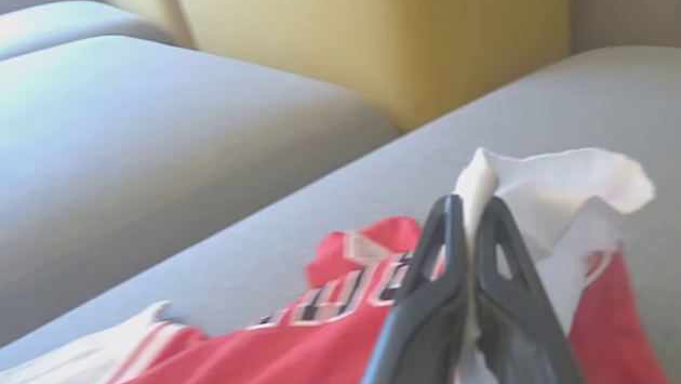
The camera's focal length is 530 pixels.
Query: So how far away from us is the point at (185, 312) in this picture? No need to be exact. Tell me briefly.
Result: Looks like 0.35 meters.
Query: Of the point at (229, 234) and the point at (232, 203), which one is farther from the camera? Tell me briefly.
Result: The point at (232, 203) is more distant.
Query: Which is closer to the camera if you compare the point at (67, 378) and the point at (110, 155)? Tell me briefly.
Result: The point at (67, 378) sits closer.
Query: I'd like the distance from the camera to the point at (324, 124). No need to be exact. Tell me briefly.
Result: About 0.69 meters from the camera.
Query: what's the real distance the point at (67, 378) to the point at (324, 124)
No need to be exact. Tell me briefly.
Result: Straight line: 0.42 meters.
